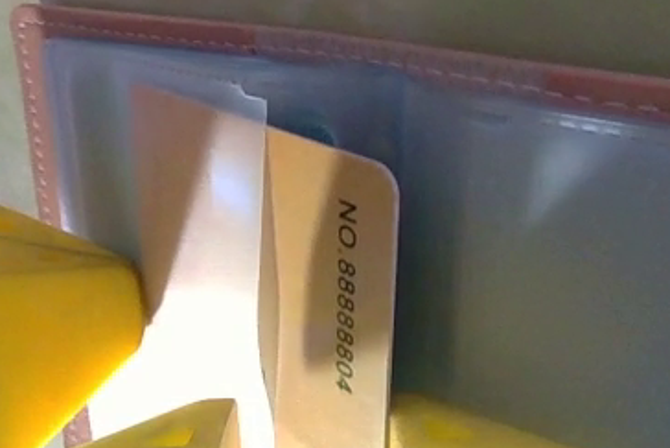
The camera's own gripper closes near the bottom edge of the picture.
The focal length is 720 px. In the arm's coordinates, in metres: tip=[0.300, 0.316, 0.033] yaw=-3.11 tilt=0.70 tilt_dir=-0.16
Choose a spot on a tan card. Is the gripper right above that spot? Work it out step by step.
Tan card: pixel (335, 295)
Going straight down, the gripper lands at: (320, 418)
Gap right in the image ~ 0.002 m
Gap up in the image ~ 0.019 m
Image right, in the arm's axes = (cos(yaw), sin(yaw)) = (cos(-3.11), sin(-3.11)) = (-1.000, -0.032)
Image up, in the arm's axes = (-sin(yaw), cos(yaw)) = (0.032, -1.000)
Move = gap right * image right + gap up * image up = 0.002 * (-1.000, -0.032) + 0.019 * (0.032, -1.000) = (-0.001, -0.019) m
Target = tip + move = (0.300, 0.316) + (-0.001, -0.019) = (0.299, 0.297) m
Distance to move = sqrt((-0.001)**2 + (-0.019)**2) = 0.019 m
Lined up (within 0.02 m)? 0.019 < 0.02, so yes
